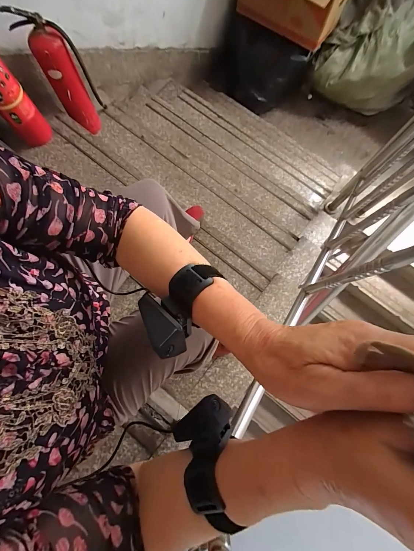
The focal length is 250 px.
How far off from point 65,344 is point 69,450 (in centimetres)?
10.7

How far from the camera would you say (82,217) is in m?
0.248

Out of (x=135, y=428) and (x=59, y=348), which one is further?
(x=135, y=428)

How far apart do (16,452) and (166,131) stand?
159.0 cm

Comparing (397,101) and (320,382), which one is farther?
(397,101)

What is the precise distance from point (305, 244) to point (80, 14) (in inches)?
50.34

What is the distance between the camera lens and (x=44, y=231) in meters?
0.226

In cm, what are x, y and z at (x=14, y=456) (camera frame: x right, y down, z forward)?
(-15.5, 14.7, 18.5)

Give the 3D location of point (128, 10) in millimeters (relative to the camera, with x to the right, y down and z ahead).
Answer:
(-363, -1199, 1158)

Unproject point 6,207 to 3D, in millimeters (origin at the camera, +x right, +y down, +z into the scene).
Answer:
(-168, -57, 200)

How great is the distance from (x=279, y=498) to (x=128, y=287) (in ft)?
2.285

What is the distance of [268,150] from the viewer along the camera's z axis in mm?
1623

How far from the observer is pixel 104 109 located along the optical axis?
1.220 meters

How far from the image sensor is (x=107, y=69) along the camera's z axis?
1209mm

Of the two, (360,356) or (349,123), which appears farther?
(349,123)

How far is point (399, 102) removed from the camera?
1987mm

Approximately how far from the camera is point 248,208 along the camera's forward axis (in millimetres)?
1220

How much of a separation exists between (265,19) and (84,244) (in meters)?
2.147

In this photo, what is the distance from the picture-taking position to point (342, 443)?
146 mm

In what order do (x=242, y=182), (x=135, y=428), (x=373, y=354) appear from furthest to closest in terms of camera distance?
(x=242, y=182) → (x=135, y=428) → (x=373, y=354)

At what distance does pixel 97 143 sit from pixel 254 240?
2.674ft

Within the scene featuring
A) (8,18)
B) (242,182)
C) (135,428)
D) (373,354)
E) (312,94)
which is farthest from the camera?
(312,94)

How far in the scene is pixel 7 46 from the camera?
86.2 cm
